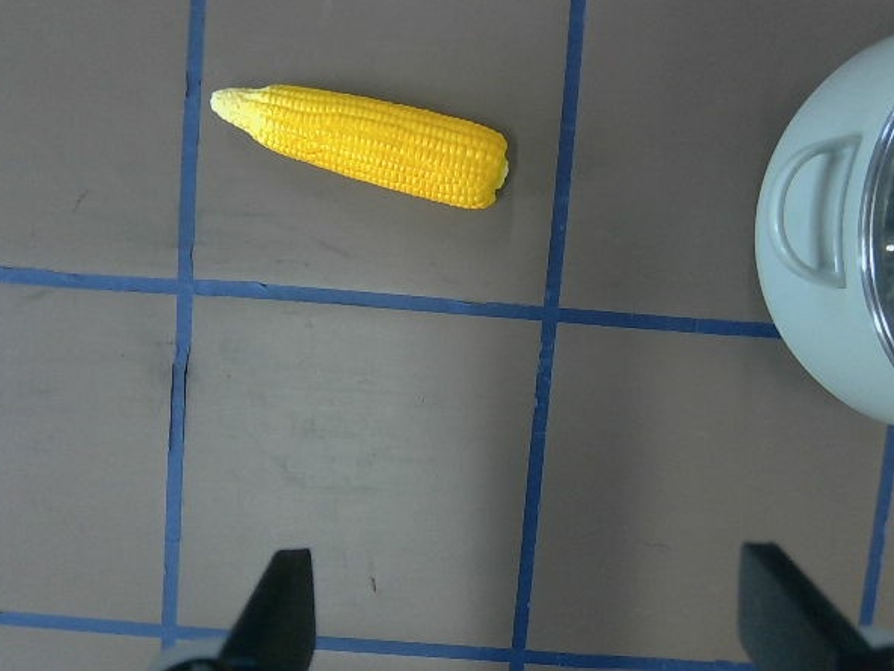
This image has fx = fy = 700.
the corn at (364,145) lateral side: Left
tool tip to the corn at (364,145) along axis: 25.9 centimeters
